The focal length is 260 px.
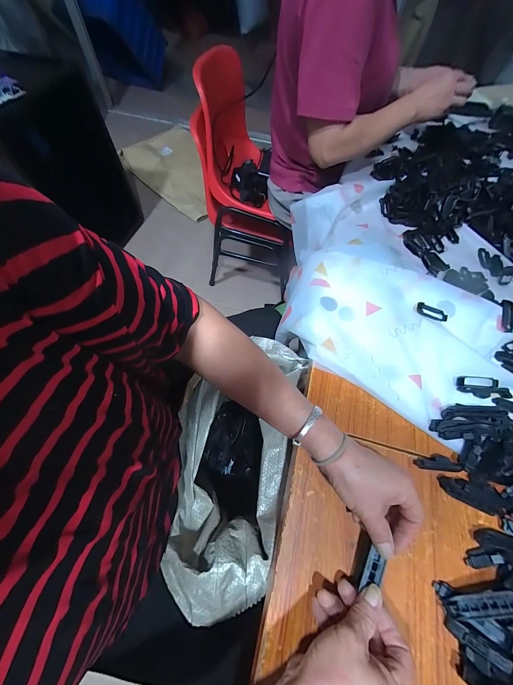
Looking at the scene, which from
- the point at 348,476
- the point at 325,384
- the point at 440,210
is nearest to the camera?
the point at 348,476

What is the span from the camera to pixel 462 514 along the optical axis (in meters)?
0.337

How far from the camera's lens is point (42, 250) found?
0.162m

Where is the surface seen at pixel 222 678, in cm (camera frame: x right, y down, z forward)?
(-4.5, 44.2, 35.3)

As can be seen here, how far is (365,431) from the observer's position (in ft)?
1.230

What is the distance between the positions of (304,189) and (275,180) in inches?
4.65

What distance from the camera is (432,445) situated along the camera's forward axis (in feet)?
1.222

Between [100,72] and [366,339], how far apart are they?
7.948 feet

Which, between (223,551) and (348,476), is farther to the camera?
(223,551)

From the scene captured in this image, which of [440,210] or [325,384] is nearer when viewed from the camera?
[325,384]

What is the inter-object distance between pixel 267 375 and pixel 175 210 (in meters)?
1.356

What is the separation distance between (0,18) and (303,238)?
8.248ft

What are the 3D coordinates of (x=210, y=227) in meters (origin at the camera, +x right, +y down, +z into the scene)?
(-0.233, -0.577, 1.299)

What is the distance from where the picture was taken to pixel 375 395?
0.394 metres

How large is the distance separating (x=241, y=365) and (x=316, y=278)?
0.881 feet

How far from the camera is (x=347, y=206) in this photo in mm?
550

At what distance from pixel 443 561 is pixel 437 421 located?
16.1 centimetres

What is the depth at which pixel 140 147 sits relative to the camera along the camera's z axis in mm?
1388

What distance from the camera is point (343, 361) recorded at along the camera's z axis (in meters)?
0.399

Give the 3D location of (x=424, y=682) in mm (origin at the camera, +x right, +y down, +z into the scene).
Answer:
(169, 342, 273)

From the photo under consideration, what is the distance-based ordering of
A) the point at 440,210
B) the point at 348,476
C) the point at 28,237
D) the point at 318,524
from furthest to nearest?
the point at 440,210, the point at 318,524, the point at 348,476, the point at 28,237

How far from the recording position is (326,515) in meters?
0.328
